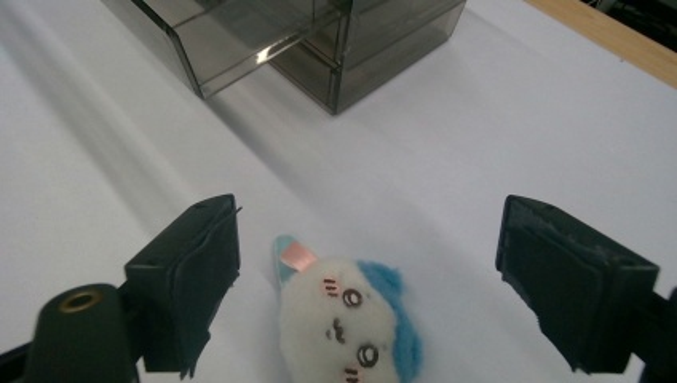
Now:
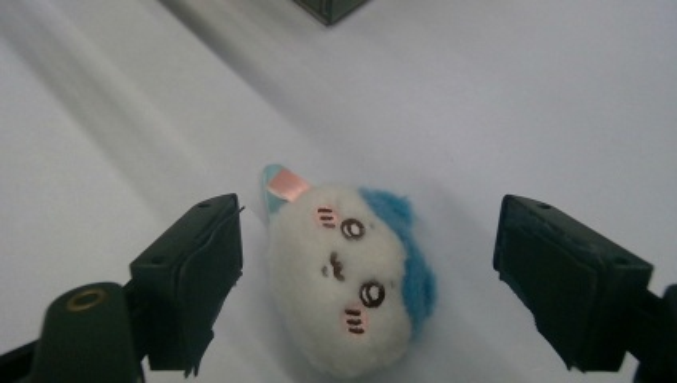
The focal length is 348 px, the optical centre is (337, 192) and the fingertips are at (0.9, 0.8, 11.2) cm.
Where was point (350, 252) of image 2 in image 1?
[350, 319]
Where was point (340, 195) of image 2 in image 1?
[342, 267]
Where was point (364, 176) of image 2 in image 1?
[362, 250]
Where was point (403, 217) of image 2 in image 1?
[394, 288]
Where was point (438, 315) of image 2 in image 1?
[424, 374]
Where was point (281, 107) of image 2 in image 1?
[292, 185]
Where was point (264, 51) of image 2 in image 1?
[278, 135]
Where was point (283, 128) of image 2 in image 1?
[293, 203]
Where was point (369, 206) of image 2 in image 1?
[366, 278]
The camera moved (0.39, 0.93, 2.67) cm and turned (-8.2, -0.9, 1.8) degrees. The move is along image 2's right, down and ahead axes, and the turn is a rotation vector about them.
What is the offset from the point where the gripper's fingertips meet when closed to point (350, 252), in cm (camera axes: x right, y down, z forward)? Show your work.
Match in image 1: (350, 319)
Lens distortion: small
Corrected for the turn = (350, 319) rotated by (8.2, 0.9, -1.8) degrees = (358, 265)
Parallax in y = 265 - 252 = 13 px
Pixels from centre = 265 - 192 = 73 px
Depth = (focal length · move down - pixels from centre · move ahead) / parallax = (348 · 0.93 - 73 · 2.67) / 13 = (323.64 - 194.91) / 13 = 128.73 / 13 = 9.9 cm
Right of the camera = (x - centre x) · depth / focal length = (350 - 337) · 9.9 / 348 = 0.4 cm
Down from the camera = (y - centre y) · depth / focal length = (252 - 192) · 9.9 / 348 = 1.7 cm
Offset = (right, down, depth) - fingertips = (0.4, 1.7, 9.9) - (0.9, 0.8, 11.2) = (-0.5, 0.9, -1.3) cm
Between the fingers? yes
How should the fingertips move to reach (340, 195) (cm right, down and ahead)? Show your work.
Match in image 1: (342, 267)
Lens distortion: small
Corrected for the turn = (342, 267) rotated by (8.2, 0.9, -1.8) degrees = (349, 216)
Parallax in y = 216 - 195 = 21 px
Pixels from centre = 216 - 192 = 24 px
Depth = (focal length · move down - pixels from centre · move ahead) / parallax = (348 · 0.93 - 24 · 2.67) / 21 = (323.64 - 64.08) / 21 = 259.56 / 21 = 12.4 cm
Right of the camera = (x - centre x) · depth / focal length = (340 - 337) · 12.4 / 348 = 0.1 cm
Down from the camera = (y - centre y) · depth / focal length = (195 - 192) · 12.4 / 348 = 0.1 cm
Offset = (right, down, depth) - fingertips = (0.1, 0.1, 12.4) - (0.9, 0.8, 11.2) = (-0.8, -0.7, 1.2) cm
Between the fingers? maybe
